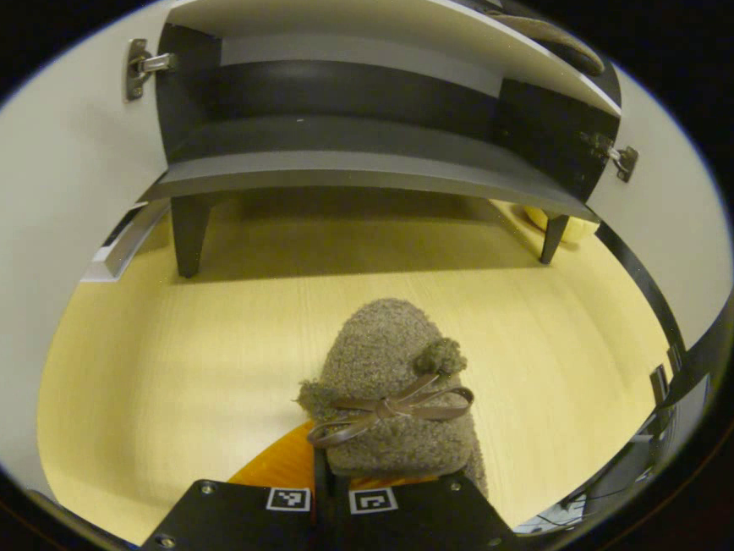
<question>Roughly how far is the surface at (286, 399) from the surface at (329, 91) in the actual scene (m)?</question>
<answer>0.418</answer>
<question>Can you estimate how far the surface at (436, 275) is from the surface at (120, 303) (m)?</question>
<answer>0.339</answer>
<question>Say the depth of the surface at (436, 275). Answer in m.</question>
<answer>0.286</answer>
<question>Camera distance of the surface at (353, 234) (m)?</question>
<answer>0.314</answer>
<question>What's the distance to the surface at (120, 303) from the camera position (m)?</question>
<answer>0.187</answer>
